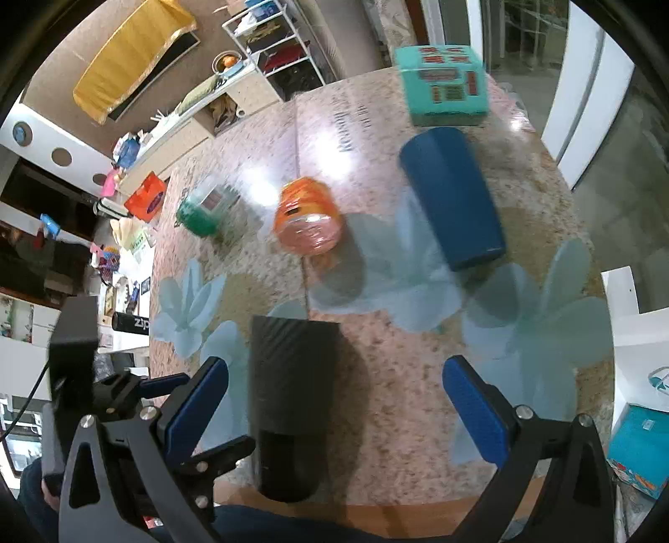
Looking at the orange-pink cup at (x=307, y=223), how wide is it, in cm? 6.3 centimetres
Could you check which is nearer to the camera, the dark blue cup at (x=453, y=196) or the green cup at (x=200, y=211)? The dark blue cup
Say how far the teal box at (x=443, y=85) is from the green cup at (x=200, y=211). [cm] 31.6 centimetres
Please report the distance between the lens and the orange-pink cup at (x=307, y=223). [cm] 21.9 centimetres
